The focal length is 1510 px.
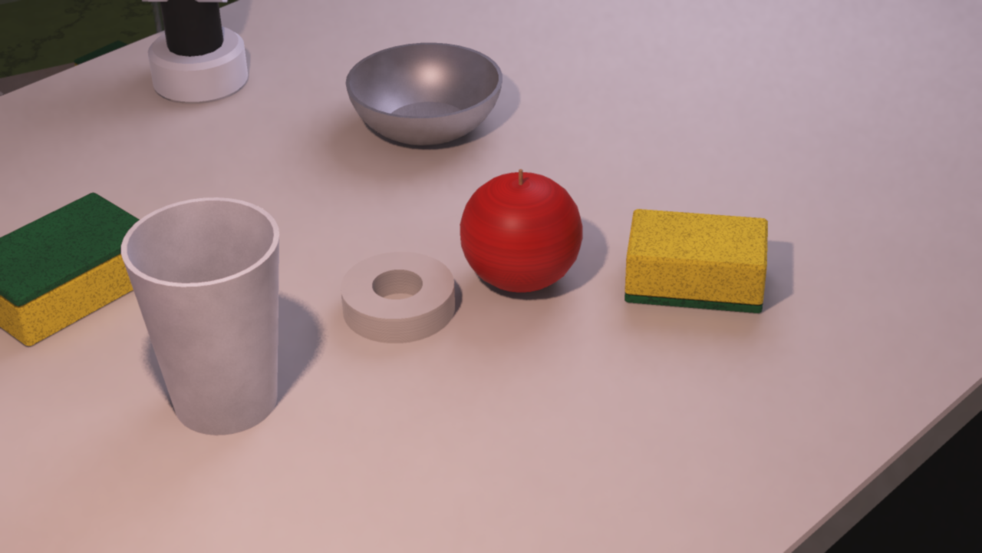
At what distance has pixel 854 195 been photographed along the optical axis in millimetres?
1055

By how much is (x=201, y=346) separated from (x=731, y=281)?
1.082 feet

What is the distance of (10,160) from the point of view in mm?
1112

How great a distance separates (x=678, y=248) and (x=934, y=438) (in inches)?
7.54

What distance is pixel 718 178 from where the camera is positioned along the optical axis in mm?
1075

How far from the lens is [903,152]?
3.608ft

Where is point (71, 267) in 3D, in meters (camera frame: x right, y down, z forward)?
(-0.260, -0.005, 0.935)

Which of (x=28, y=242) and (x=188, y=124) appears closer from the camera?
(x=28, y=242)

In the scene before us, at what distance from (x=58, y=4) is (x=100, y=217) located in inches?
98.25

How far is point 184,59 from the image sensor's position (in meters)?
1.16

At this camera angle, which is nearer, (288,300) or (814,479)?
(814,479)

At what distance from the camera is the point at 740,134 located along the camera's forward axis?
1124mm

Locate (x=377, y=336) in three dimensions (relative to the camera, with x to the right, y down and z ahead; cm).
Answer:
(-7.0, 3.7, 92.8)

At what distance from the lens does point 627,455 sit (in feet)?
2.77

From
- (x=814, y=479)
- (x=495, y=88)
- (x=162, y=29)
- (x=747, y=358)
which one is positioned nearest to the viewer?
(x=814, y=479)

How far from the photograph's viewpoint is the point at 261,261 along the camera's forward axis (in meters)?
0.80

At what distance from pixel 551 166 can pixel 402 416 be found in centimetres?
28.8

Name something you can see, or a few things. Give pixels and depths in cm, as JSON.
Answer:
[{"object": "sponge", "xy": [62, 267], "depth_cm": 93.6}, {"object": "bowl", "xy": [424, 91], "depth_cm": 116.6}]
